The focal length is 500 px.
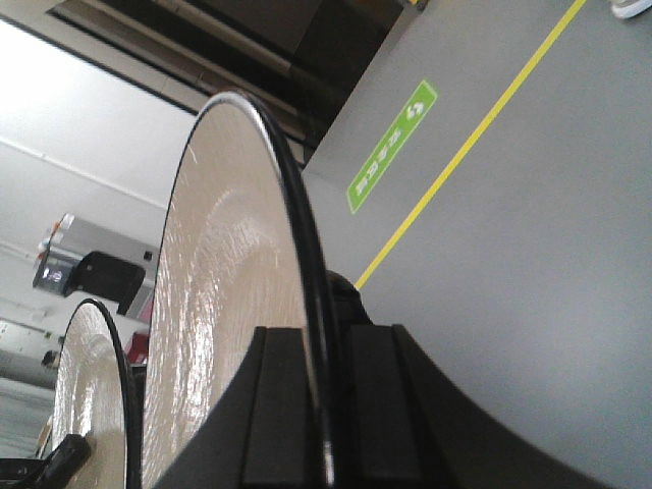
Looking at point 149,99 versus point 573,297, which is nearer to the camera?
point 573,297

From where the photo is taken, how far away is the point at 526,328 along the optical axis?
117.6 cm

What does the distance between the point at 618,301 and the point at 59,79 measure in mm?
5870

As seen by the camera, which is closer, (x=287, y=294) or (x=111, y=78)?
(x=287, y=294)

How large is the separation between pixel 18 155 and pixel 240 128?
6727mm

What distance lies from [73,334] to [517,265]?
1137mm

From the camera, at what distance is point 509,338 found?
1177mm

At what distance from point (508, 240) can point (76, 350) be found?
4.108 ft

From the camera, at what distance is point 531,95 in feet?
6.025

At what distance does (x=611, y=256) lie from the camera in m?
1.199

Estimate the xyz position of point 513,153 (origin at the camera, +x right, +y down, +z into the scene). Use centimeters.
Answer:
(64.2, -26.3, 171.5)

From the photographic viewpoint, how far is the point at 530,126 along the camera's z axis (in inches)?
68.43

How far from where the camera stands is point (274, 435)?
7.7 centimetres

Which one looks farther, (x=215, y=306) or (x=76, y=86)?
(x=76, y=86)

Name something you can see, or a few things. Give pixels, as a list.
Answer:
- green rectangular floor sign [392,149]

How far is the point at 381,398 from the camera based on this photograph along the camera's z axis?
8.7cm

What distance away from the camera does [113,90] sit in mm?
5559

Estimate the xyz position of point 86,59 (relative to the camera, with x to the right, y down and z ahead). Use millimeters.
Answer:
(-2532, -1833, 5432)
